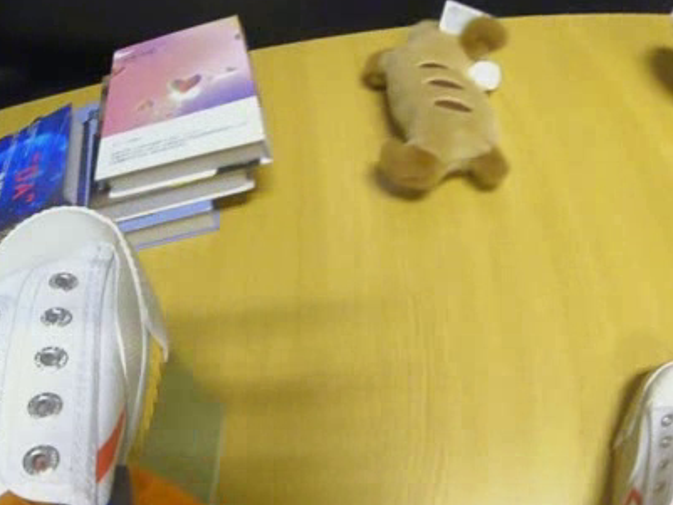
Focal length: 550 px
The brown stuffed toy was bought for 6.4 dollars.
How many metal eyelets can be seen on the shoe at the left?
There are five metal eyelets visible on it.

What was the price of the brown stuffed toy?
6.4 dollars

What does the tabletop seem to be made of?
The tabletop seems to be made of wood.

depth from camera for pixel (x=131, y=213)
47.8 cm

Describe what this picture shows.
A yellowish wooden table holds a stack of books, a brown stuffed toy with dark stripes, and white shoes at the left and right edges.

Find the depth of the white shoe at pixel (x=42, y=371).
13.3 cm

